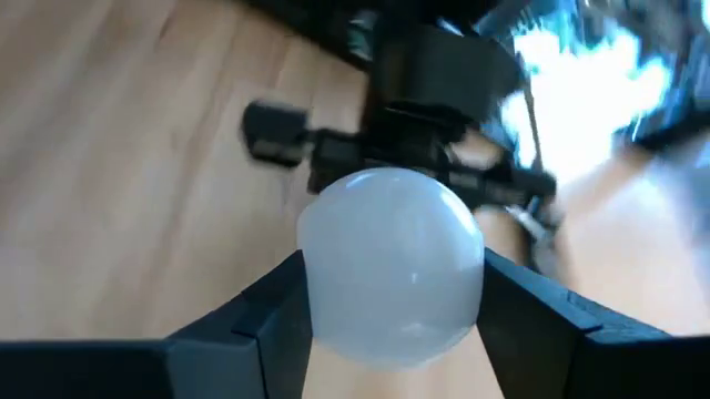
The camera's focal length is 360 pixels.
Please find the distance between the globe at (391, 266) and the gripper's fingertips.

Around 22 mm to the globe at (391, 266).

